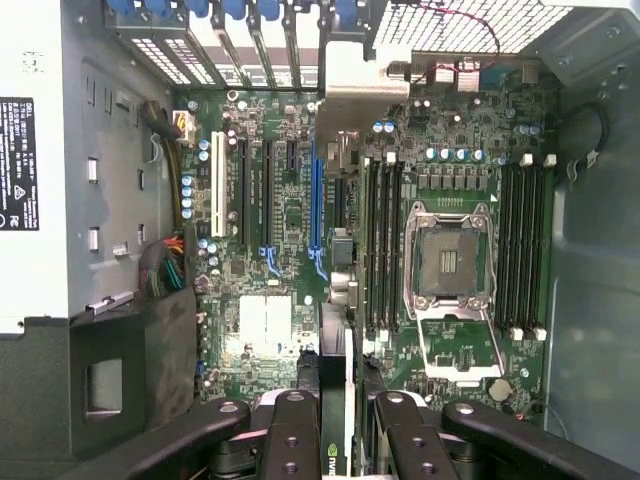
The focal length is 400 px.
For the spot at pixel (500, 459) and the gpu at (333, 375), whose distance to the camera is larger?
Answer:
gpu at (333, 375)
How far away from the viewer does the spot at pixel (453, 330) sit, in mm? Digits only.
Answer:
348
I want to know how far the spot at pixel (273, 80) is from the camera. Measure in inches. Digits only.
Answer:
12.2
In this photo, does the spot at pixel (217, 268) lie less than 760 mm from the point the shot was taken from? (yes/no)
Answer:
Yes
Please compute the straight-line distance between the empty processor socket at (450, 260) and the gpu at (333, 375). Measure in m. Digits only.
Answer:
0.238
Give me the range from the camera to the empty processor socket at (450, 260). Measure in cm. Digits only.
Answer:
34.1
